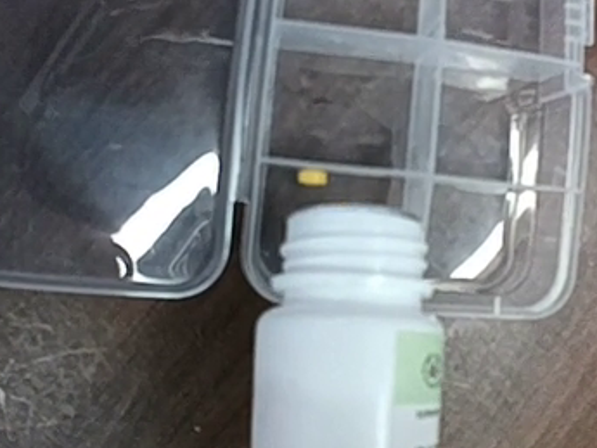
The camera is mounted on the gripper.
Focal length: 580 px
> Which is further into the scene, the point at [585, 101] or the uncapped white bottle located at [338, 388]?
The point at [585, 101] lies farther out.
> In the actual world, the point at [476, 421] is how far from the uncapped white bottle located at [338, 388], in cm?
Around 6.5 centimetres, point to point.
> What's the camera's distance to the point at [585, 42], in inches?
Close to 4.7 inches.
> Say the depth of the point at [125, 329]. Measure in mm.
Close to 123 millimetres.
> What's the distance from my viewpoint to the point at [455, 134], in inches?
Looks like 4.8 inches.
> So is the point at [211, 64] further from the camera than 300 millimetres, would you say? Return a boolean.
False
